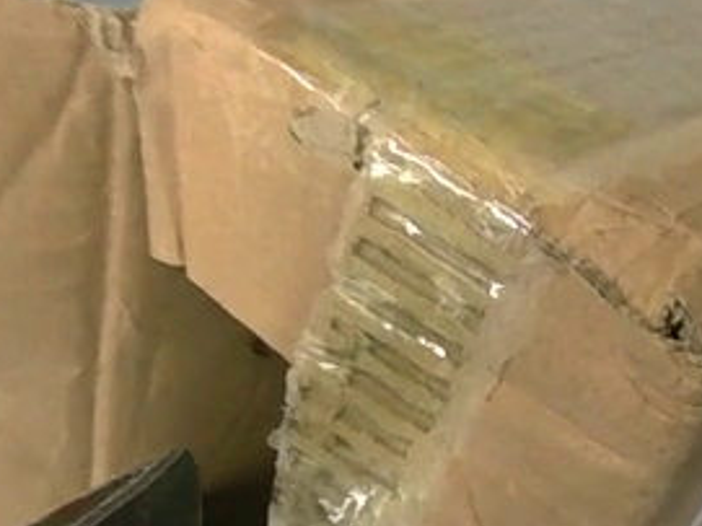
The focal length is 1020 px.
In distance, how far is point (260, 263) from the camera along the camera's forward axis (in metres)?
0.159

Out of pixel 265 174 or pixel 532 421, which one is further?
pixel 265 174

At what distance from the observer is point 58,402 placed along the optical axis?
0.201 metres

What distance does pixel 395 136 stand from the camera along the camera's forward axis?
134 mm

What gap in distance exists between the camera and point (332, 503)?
153mm

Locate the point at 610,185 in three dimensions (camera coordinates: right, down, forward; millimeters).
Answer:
(32, -10, 125)

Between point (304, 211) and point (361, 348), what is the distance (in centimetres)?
2.2

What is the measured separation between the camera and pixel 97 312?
19.2cm

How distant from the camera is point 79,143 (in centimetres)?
17.3

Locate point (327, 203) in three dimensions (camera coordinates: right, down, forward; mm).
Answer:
(-3, -8, 146)

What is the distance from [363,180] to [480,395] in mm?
32

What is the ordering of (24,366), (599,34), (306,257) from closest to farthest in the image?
(306,257) < (599,34) < (24,366)

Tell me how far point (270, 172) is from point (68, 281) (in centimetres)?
5.4

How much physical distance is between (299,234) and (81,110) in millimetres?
44

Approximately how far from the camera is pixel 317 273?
0.151 meters

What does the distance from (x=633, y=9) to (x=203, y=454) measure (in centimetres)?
13.3

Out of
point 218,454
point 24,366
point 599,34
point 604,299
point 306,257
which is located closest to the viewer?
point 604,299

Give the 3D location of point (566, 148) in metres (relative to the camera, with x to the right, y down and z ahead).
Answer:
(0.028, -0.015, 0.131)

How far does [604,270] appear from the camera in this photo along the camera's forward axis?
11.7 cm

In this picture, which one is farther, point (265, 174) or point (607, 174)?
point (265, 174)

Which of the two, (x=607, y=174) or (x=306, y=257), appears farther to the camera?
(x=306, y=257)

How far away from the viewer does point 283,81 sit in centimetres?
14.4

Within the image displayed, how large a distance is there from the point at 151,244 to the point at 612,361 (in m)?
0.092
